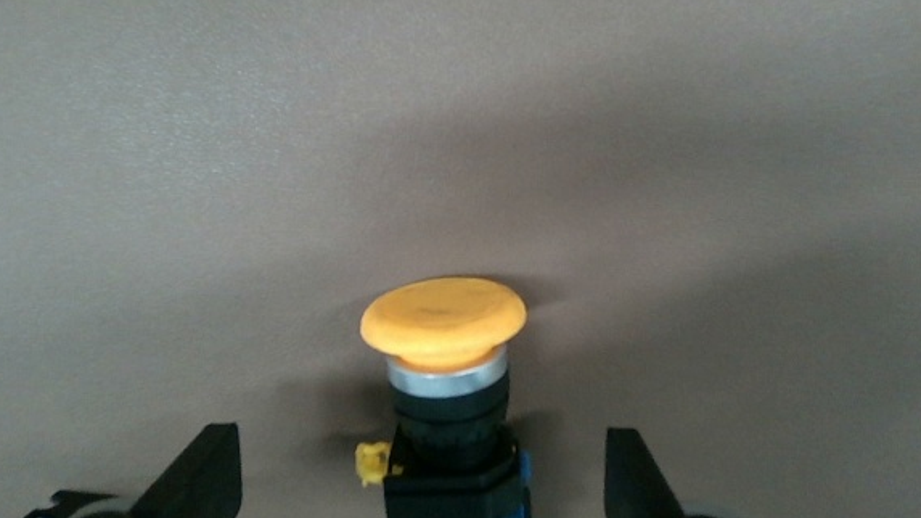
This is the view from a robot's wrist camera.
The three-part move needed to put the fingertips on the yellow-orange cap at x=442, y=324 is 0.004 meters to the right, 0.037 meters up and 0.018 meters back.
